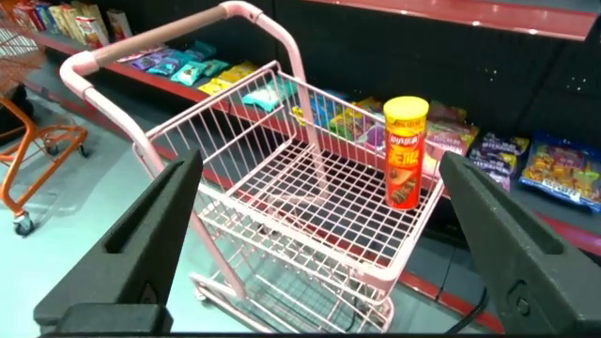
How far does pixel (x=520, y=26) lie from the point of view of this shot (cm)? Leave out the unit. 50.6
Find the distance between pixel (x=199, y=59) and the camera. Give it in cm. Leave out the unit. 129.9
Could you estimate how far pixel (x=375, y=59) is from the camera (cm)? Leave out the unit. 100.6
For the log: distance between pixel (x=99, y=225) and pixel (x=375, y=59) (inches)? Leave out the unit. 56.8
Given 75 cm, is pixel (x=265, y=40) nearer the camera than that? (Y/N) N
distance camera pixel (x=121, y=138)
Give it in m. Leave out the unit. 1.855
